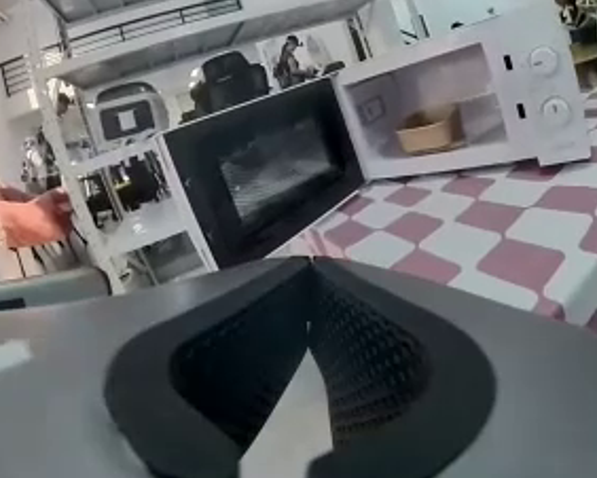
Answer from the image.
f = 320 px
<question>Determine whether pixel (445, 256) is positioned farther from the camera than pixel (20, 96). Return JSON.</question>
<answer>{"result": false}</answer>
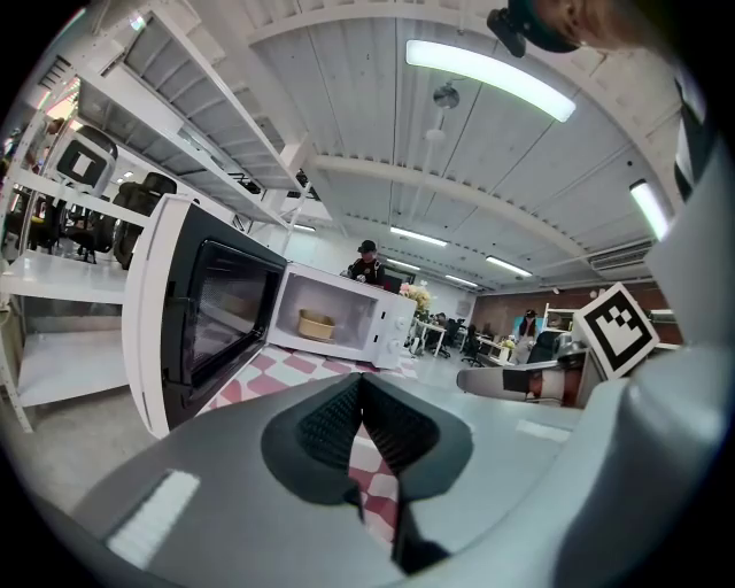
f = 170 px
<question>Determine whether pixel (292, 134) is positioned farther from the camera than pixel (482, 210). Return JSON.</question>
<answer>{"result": false}</answer>
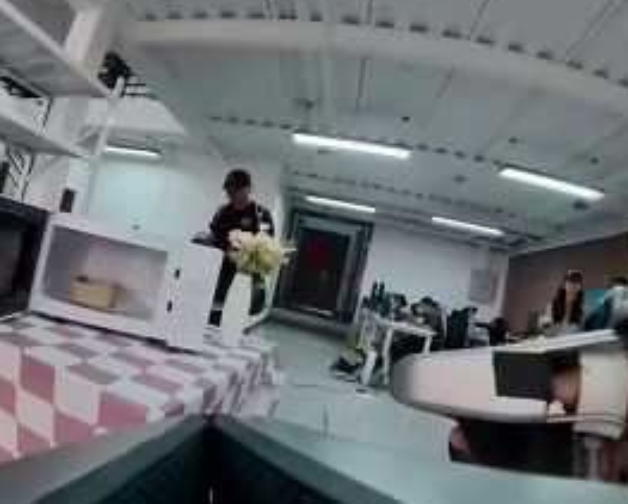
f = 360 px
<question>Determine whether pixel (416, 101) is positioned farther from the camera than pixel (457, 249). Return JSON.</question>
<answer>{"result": false}</answer>
